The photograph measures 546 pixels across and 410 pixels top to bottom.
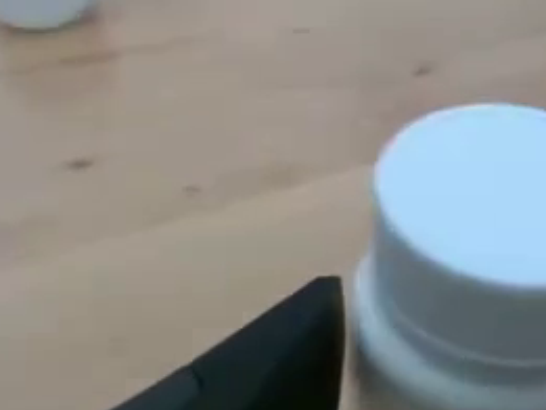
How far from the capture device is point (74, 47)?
0.240 meters

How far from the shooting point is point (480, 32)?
9.59 inches

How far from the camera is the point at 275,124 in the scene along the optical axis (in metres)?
0.205

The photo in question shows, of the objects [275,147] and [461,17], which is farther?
[461,17]

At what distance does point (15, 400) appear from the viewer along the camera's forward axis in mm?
143

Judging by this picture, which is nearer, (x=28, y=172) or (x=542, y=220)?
(x=542, y=220)

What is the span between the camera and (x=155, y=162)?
19.5 centimetres

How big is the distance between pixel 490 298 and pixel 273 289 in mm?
90

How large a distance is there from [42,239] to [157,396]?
111 millimetres

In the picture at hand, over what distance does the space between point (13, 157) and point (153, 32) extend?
0.239ft

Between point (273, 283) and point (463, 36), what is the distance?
0.133 meters

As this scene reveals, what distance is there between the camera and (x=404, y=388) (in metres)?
0.086

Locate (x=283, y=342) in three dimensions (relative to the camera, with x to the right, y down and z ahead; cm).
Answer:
(0.2, 1.6, 8.3)

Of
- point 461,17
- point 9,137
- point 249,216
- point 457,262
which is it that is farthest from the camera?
point 461,17

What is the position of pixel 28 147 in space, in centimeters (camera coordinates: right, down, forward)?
(-6.4, -1.6, 20.2)

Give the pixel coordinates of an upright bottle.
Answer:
(503, 306)

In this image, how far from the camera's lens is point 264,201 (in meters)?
0.180

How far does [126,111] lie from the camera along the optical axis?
212 millimetres
